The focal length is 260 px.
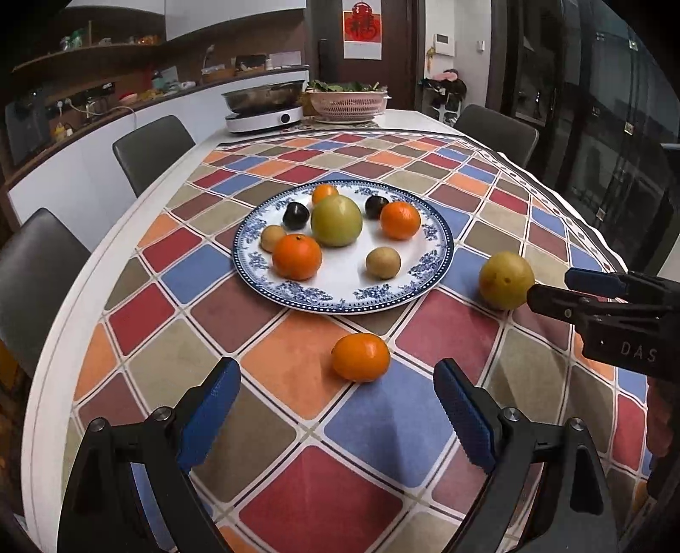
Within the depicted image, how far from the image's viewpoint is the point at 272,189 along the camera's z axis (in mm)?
348

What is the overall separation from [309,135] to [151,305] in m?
0.553

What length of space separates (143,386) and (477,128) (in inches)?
39.45

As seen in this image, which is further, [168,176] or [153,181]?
[153,181]

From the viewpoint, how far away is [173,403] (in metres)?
0.143

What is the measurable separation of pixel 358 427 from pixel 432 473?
0.175 feet

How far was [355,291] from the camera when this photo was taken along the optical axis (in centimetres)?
19.9

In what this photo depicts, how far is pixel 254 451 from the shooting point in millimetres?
127

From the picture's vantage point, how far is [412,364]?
0.165 meters

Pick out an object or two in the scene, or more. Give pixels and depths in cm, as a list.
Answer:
- checkered tablecloth (298, 502): 10.6 cm
- loose small orange (360, 356): 14.4 cm
- blue-and-white plate (425, 272): 20.8 cm
- loose yellow fruit (506, 280): 16.4 cm
- pan (265, 98): 56.4 cm

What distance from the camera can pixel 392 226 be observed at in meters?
0.238

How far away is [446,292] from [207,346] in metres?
0.197

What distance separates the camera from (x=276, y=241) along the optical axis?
23.2 cm

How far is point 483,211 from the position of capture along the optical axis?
0.306m

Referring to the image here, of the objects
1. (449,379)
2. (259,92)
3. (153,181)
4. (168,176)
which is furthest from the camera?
(153,181)

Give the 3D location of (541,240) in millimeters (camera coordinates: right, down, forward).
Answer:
(272, -65, 266)

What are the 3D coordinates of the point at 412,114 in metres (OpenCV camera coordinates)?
(0.315, -0.726, 0.879)

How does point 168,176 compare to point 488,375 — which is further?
point 168,176
